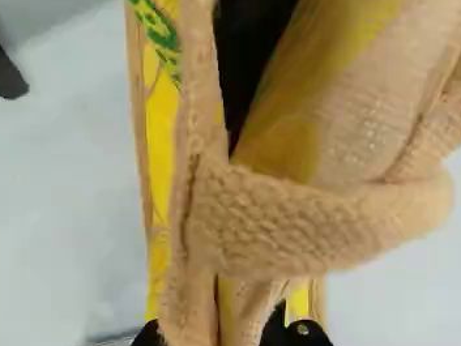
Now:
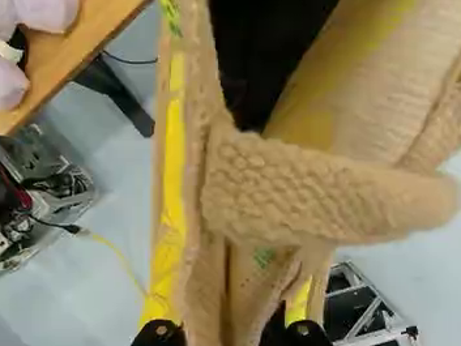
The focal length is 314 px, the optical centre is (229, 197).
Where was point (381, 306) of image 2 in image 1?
out of view
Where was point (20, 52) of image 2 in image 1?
out of view
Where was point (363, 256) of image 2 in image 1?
hidden
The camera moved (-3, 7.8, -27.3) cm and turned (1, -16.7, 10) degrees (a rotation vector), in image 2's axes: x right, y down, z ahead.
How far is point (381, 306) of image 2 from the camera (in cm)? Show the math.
In image 1: out of view, so can't triangulate
Depth ≈ 81.7 cm
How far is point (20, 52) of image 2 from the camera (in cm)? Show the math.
In image 1: out of view, so can't triangulate
Depth ≈ 46.8 cm
